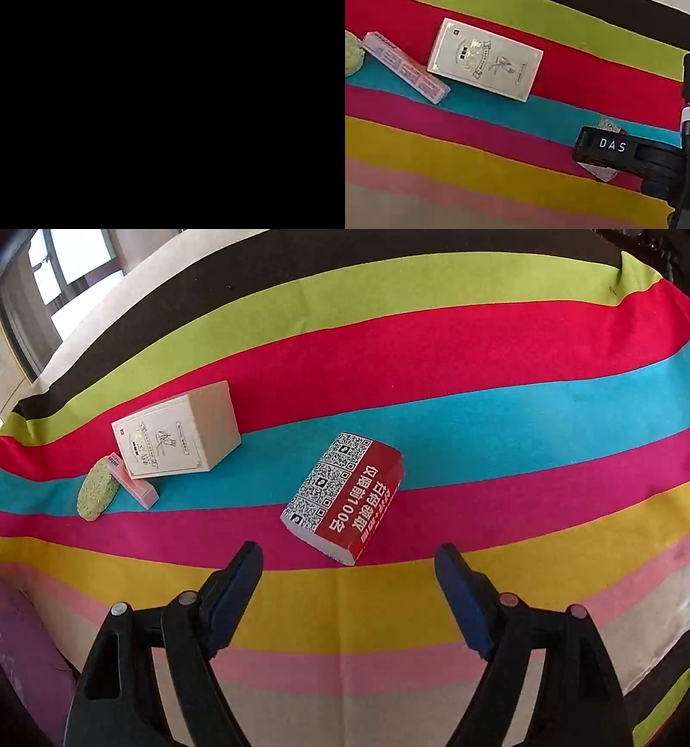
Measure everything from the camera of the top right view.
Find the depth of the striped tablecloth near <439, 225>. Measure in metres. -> Close to 0.250 metres.
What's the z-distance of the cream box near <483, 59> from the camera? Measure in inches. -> It's 13.7 inches away.
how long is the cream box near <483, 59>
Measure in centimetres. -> It comes to about 9.6 centimetres.
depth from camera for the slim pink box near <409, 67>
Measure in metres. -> Roughly 0.334 metres.
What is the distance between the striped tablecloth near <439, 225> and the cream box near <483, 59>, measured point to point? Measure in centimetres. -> Roughly 16.4 centimetres.
